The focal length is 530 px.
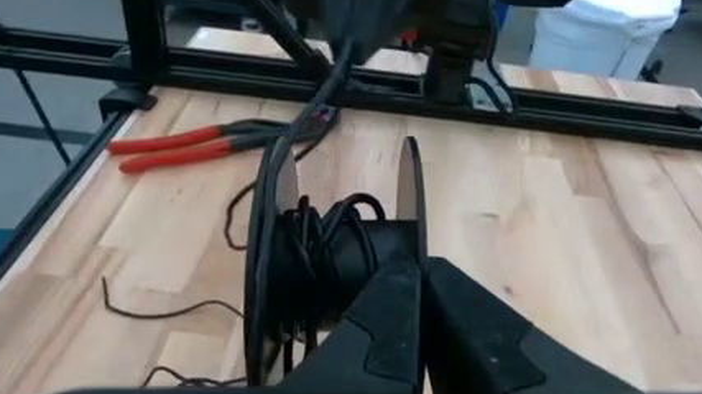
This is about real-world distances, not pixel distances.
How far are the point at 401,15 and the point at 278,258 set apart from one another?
0.12m

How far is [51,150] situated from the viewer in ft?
5.76

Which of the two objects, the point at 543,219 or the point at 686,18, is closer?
the point at 543,219

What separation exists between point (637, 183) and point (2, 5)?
2866 mm

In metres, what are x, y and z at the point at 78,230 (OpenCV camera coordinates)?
(-0.232, 0.028, 0.460)

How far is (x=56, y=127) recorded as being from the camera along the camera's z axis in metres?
1.85

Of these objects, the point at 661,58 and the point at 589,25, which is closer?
the point at 589,25

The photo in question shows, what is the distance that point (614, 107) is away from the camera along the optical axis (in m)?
0.68

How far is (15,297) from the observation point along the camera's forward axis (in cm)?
40.3

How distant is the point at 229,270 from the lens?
0.44 metres

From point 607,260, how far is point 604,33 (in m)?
1.34

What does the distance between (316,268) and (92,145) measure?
1.669 ft

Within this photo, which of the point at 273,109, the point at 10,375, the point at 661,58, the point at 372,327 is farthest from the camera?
the point at 661,58

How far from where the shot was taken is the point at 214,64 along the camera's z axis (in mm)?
683

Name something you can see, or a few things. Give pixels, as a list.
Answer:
- cord (336,251)
- puck (410,207)

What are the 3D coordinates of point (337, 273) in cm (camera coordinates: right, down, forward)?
(-0.3, 1.7, 12.2)

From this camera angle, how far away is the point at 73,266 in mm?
430

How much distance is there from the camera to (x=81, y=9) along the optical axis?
100.00 inches
